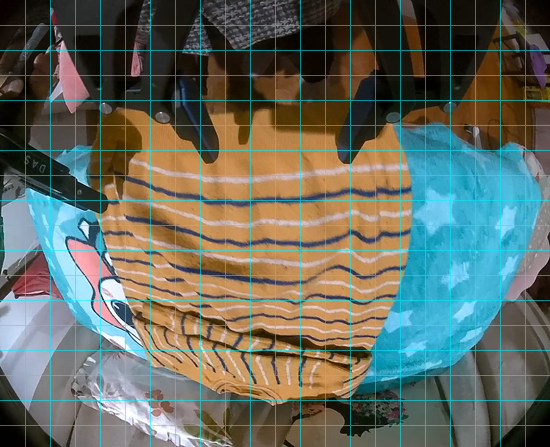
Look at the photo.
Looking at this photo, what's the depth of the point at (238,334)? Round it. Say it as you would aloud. twenty-four centimetres
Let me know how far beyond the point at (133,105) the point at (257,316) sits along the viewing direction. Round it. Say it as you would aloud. eighteen centimetres
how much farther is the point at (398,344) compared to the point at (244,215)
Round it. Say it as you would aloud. eight centimetres
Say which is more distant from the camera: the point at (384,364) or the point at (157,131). the point at (384,364)
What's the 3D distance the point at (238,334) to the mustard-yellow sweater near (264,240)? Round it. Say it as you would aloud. fourteen centimetres
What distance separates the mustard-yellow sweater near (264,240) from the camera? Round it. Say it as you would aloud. twenty centimetres
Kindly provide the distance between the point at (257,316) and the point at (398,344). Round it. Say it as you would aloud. twenty-five centimetres
